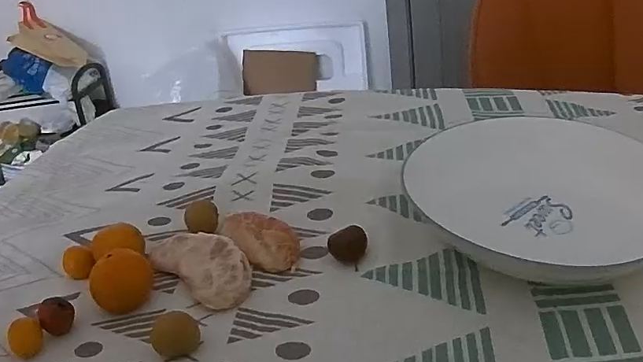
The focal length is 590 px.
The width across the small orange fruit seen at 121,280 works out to 4.3 centimeters.
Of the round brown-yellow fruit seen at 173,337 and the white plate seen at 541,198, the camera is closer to the round brown-yellow fruit.
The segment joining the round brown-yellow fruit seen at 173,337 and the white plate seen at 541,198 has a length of 27.6 centimeters.
